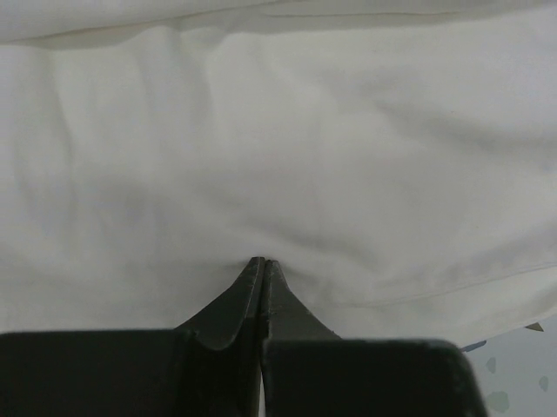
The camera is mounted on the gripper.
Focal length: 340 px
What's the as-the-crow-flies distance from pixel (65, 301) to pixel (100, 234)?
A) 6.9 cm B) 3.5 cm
B

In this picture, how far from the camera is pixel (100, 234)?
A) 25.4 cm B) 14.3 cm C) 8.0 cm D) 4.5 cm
B

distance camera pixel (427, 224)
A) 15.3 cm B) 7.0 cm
A

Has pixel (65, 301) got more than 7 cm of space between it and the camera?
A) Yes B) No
A

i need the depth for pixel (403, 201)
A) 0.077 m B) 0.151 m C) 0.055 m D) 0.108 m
B

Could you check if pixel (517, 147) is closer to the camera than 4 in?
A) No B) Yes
A

